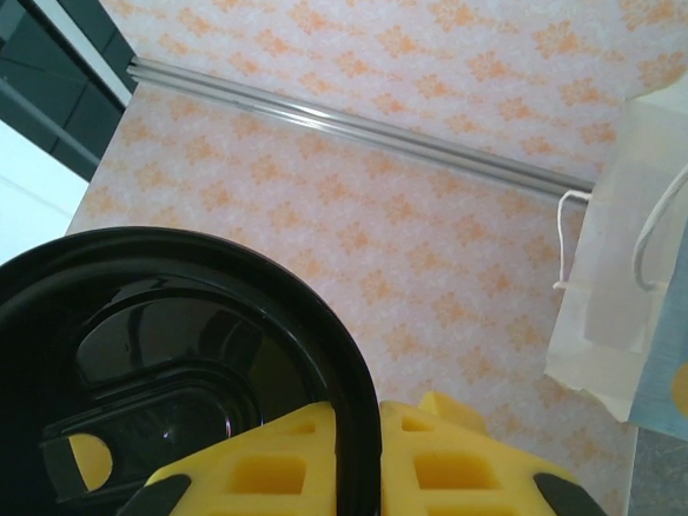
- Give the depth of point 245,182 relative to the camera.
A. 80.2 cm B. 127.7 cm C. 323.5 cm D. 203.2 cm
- A.
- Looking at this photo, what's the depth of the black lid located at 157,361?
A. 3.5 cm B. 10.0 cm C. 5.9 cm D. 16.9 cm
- B.
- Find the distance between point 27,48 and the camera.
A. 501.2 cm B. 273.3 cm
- B.
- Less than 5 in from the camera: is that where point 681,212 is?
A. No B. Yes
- A.
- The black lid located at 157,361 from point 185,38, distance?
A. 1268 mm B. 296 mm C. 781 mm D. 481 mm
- C.
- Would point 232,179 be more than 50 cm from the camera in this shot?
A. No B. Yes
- B.
